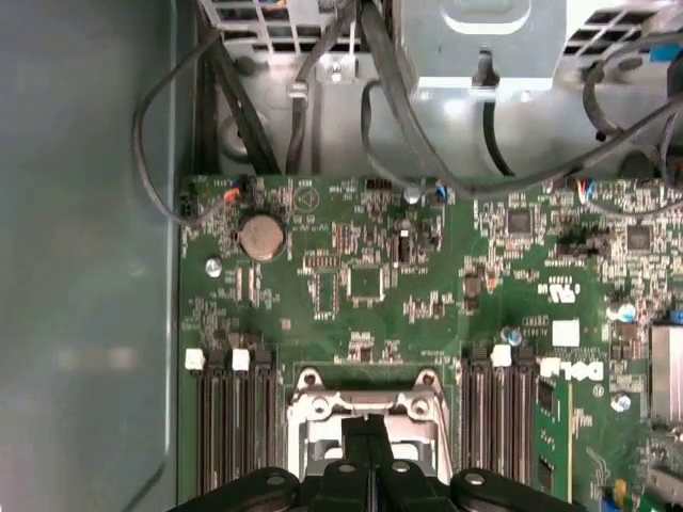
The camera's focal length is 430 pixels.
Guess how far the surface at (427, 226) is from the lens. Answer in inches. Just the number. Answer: 8.0
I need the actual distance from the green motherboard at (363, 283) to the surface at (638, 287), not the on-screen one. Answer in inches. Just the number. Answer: 5.2
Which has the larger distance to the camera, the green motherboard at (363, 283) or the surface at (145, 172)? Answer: green motherboard at (363, 283)
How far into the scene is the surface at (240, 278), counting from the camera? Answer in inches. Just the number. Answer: 7.9
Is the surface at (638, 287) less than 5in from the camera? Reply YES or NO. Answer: NO
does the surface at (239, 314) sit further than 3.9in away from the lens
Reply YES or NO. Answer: YES
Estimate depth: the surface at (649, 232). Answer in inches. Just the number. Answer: 8.0
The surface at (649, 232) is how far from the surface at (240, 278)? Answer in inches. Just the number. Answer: 7.8
